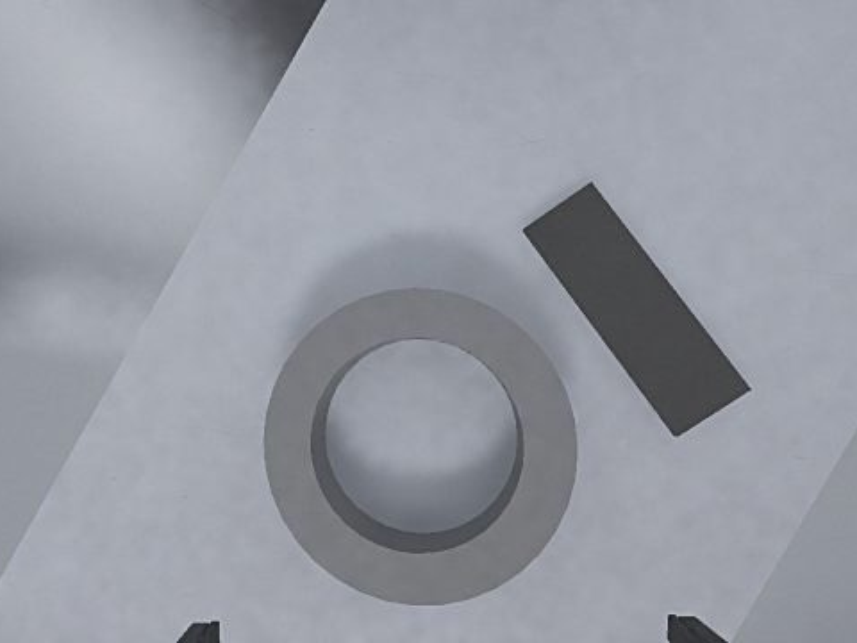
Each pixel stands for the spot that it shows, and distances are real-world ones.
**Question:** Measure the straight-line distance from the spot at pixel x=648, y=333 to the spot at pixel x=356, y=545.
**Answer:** ~13.3 cm

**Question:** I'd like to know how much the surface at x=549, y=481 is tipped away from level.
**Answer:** ~0 deg

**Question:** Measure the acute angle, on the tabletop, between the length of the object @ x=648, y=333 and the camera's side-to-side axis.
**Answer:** ~55 deg

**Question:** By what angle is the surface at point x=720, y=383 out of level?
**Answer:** ~0 deg

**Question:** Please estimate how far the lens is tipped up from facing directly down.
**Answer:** ~5 deg

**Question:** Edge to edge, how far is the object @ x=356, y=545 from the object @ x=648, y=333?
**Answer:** ~2.4 cm

